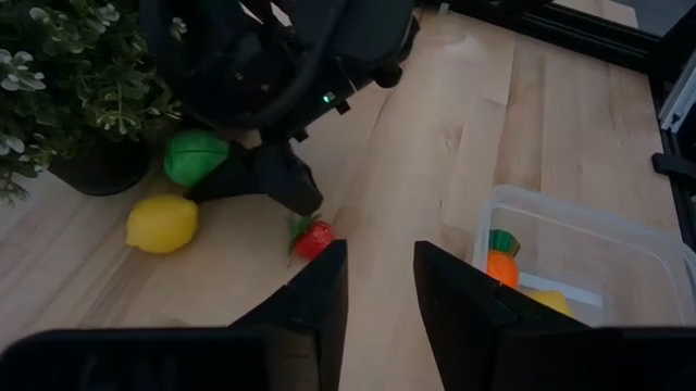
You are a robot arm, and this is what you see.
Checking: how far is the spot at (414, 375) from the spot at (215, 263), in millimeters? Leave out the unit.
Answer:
178
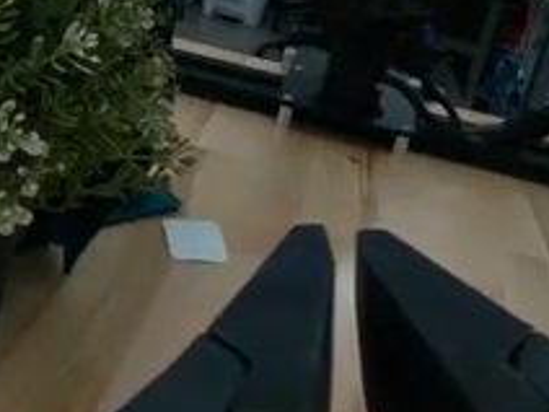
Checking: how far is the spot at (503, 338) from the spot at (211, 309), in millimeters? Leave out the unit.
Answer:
398
